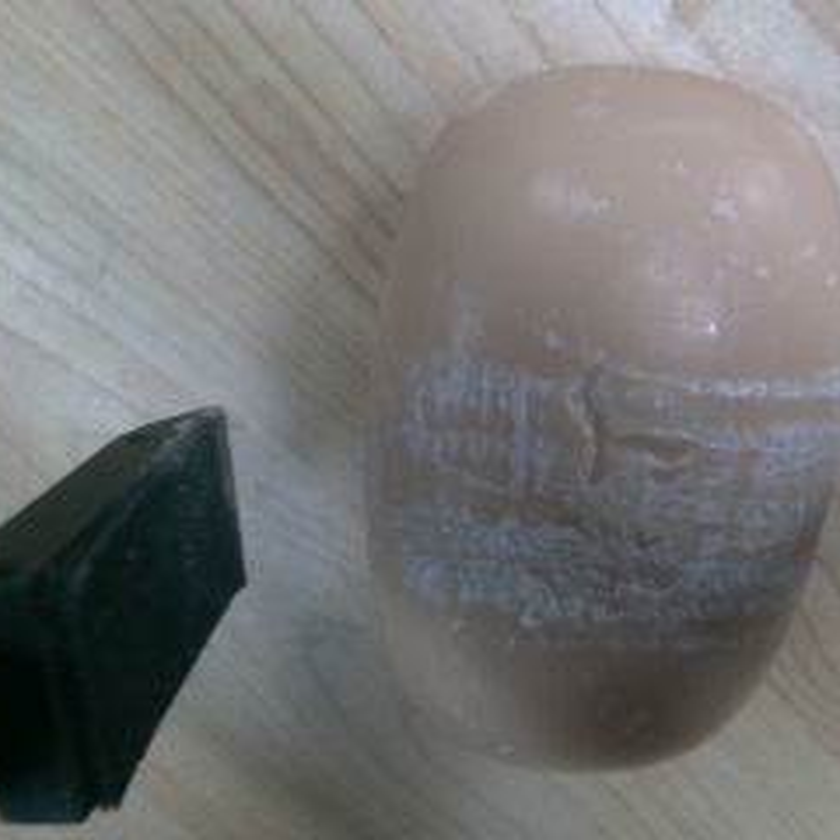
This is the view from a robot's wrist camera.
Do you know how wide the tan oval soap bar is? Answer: Something like 1.9 inches.
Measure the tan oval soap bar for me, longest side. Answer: Somewhere around 2.9 inches.
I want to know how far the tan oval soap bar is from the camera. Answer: Approximately 2.8 inches.
